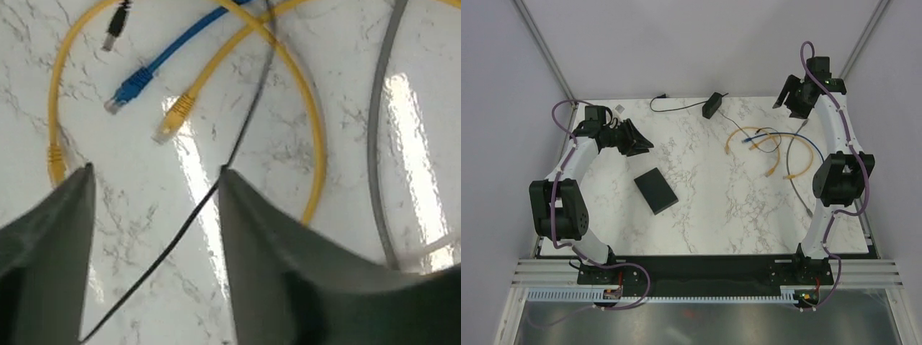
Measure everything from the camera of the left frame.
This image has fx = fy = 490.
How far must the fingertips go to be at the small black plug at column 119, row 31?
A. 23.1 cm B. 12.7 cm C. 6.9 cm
A.
